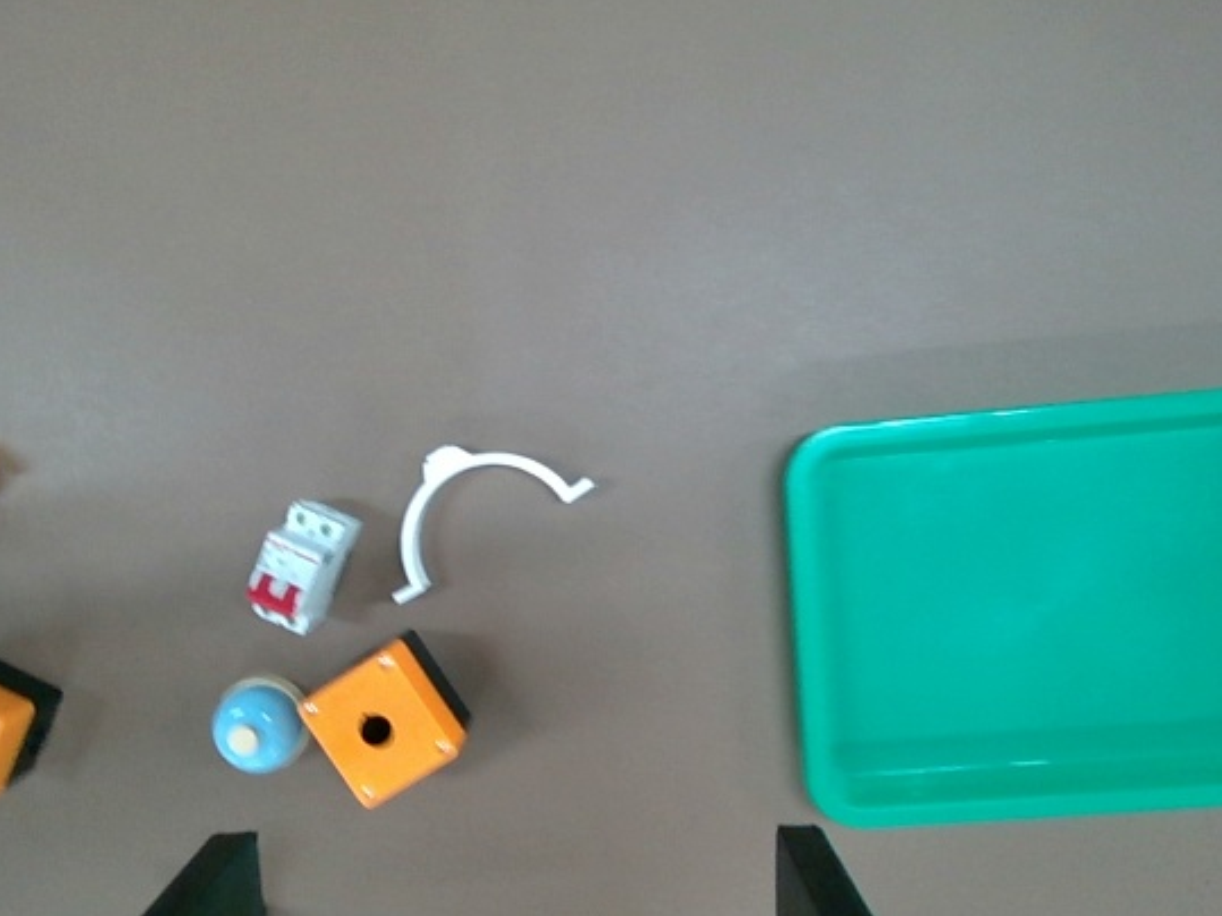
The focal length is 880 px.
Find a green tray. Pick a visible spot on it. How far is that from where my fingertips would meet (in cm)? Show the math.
Where the fingertips would meet: pixel (518, 844), depth ≈ 16.4 cm
Green tray: pixel (1048, 595), depth ≈ 56.7 cm
Ahead = object depth - fingertip depth = 56.7 - 16.4 = 40.3 cm
Right of the fingertips ≈ 31.8 cm
Down from the fingertips ≈ -1.4 cm
Total distance = sqrt(ahead^2 + right^2 + down^2) = sqrt(40.3^2 + 31.8^2 + (-1.4)^2) = 51.4 cm
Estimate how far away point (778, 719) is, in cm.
59.1
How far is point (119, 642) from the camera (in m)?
0.617
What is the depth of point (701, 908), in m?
0.612
